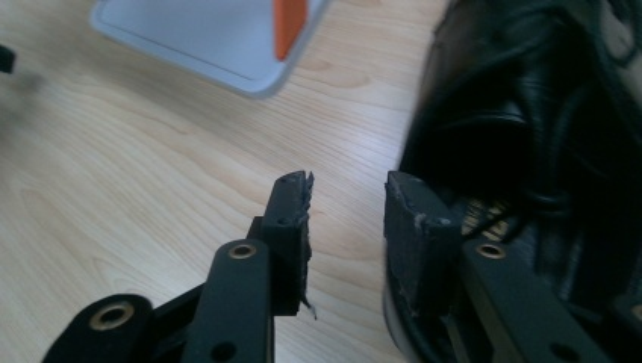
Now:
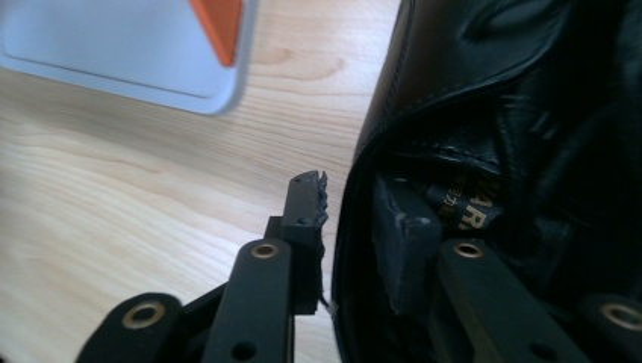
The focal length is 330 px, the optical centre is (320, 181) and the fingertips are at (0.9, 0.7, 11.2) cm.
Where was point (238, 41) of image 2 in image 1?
[292, 46]
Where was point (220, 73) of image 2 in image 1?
[270, 64]
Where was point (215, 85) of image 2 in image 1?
[263, 72]
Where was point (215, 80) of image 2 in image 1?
[265, 69]
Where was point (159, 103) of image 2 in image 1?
[211, 77]
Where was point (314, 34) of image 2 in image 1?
[352, 56]
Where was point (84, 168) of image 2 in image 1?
[120, 119]
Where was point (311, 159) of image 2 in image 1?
[322, 147]
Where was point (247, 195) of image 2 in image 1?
[257, 167]
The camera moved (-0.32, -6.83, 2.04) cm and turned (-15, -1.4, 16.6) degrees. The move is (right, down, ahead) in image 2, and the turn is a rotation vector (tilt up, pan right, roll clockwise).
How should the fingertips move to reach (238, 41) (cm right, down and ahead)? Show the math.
In image 1: (292, 46)
Lens distortion: small
Without the rotation = (292, 46) rotated by (15, 1.4, -16.6) degrees = (240, -52)
Parallax in y = -52 - 41 = -93 px
Pixels from centre = -52 - 181 = -233 px
Depth = (focal length · move down - pixels from centre · move ahead) / parallax = (330 · (-6.83) - (-233) · 2.04) / (-93) = (-2253.9 - (-475.32)) / (-93) = -1778.58 / (-93) = 19.1 cm
Right of the camera = (x - centre x) · depth / focal length = (238 - 320) · 19.1 / 330 = -4.7 cm
Down from the camera = (y - centre y) · depth / focal length = (41 - 181) · 19.1 / 330 = -8.1 cm
From the fingertips = (right, down, depth) - fingertips = (-4.7, -8.1, 19.1) - (0.9, 0.7, 11.2) = (-5.6, -8.8, 7.9) cm
Between the fingers? no
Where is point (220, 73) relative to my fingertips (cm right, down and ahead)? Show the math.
In image 1: (270, 64)
Lens distortion: small
Without the rotation = (270, 64) rotated by (15, 1.4, -16.6) degrees = (223, -22)
Parallax in y = -22 - 73 = -95 px
Pixels from centre = -22 - 181 = -203 px
Depth = (focal length · move down - pixels from centre · move ahead) / parallax = (330 · (-6.83) - (-203) · 2.04) / (-95) = (-2253.9 - (-414.12)) / (-95) = -1839.78 / (-95) = 19.4 cm
Right of the camera = (x - centre x) · depth / focal length = (220 - 320) · 19.4 / 330 = -5.9 cm
Down from the camera = (y - centre y) · depth / focal length = (73 - 181) · 19.4 / 330 = -6.3 cm
From the fingertips = (right, down, depth) - fingertips = (-5.9, -6.3, 19.4) - (0.9, 0.7, 11.2) = (-6.8, -7.0, 8.2) cm
Between the fingers? no
